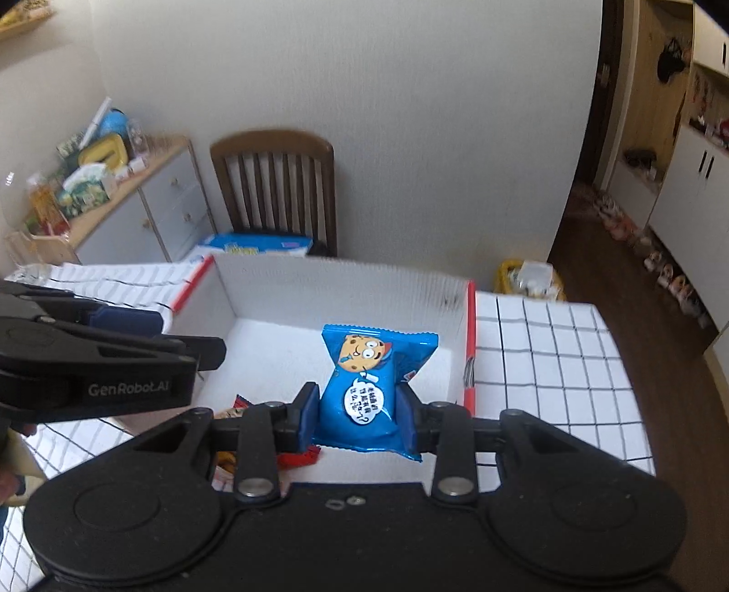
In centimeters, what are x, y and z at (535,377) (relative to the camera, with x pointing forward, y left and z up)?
(34.1, -20.1, -7.6)

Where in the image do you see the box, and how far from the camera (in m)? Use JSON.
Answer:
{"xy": [346, 287], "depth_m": 0.339}

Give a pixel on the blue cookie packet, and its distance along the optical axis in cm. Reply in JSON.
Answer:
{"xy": [369, 387], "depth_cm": 12.6}

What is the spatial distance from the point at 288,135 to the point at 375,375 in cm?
92.3

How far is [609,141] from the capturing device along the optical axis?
74.02 inches

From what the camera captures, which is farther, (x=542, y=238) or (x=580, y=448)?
(x=542, y=238)

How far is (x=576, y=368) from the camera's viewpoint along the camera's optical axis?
0.344m

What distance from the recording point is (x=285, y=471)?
285 mm

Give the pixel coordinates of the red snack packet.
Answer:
(239, 403)

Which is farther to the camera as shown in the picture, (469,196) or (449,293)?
(469,196)

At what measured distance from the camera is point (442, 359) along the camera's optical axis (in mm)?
363

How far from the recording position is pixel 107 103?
28.56 inches

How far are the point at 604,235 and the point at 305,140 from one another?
2.062 metres

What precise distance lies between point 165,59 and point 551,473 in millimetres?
1230

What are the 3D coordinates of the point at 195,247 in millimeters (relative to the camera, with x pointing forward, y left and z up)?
(1039, 543, 210)

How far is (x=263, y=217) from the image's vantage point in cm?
111.7

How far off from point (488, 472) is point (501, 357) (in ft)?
0.458

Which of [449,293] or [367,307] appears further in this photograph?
[367,307]

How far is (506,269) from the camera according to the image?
1.141m

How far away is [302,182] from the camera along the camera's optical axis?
0.980 metres
